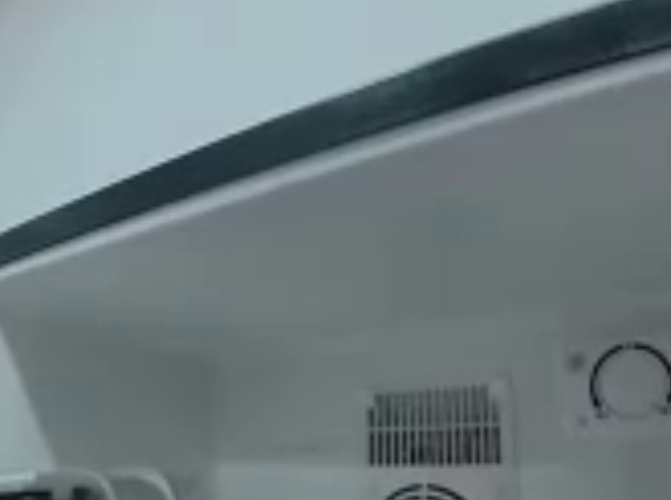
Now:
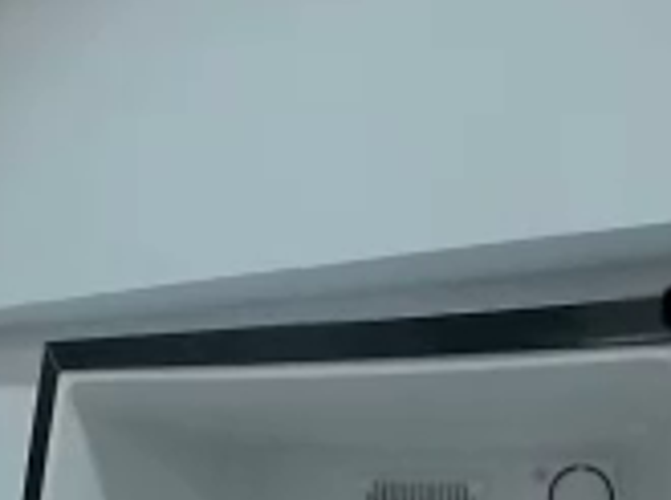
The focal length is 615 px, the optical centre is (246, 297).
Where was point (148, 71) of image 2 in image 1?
[146, 25]
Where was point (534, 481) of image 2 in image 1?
[571, 371]
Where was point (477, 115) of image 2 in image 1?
[488, 9]
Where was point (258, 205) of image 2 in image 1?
hidden
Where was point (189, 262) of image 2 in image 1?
hidden
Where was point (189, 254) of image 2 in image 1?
hidden
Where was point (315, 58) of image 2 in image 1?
out of view
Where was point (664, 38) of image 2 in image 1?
out of view
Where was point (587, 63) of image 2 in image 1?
out of view
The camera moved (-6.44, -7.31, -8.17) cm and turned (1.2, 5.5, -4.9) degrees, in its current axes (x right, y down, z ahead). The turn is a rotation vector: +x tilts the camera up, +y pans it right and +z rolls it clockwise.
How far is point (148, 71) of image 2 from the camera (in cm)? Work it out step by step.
Match in image 1: (146, 25)
Lens distortion: too large to triangulate
Estimated depth ≈ 131.6 cm
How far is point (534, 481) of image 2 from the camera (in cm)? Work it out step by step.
Match in image 1: (571, 371)
Lens distortion: too large to triangulate
Estimated depth ≈ 42.2 cm
